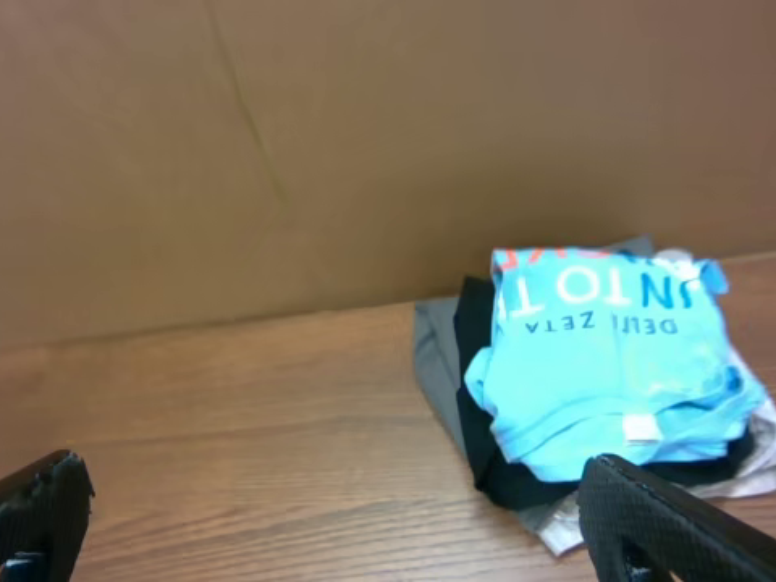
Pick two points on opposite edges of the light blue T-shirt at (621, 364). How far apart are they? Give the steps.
True size ~ 21.3 cm
Opposite edges: (471, 364), (734, 364)
Size in the image = 734 - 471 = 263 px
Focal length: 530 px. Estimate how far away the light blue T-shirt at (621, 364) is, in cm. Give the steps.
Depth = focal length * true size / size in the image = 530 * 21.3 / 263 = 42.9 cm
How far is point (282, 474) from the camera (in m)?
0.60
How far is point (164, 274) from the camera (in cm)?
67.8
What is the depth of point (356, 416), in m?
0.63
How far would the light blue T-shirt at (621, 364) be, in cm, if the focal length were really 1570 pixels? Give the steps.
Depth = focal length * true size / size in the image = 1570 * 21.3 / 263 = 127.2 cm
